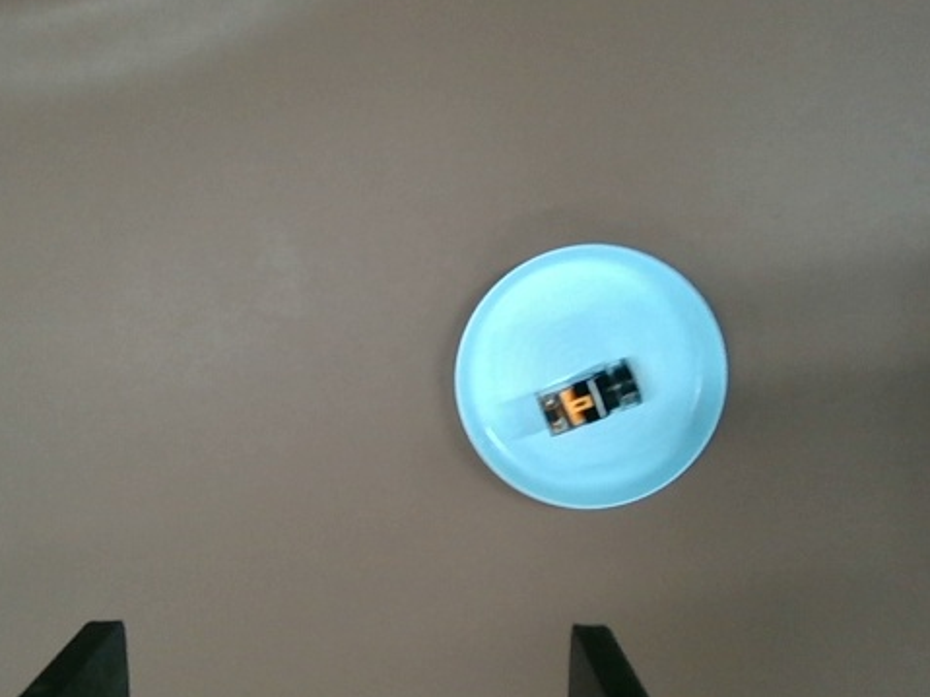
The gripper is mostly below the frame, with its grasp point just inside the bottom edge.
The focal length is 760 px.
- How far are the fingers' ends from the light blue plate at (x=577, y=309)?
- around 41.0 centimeters
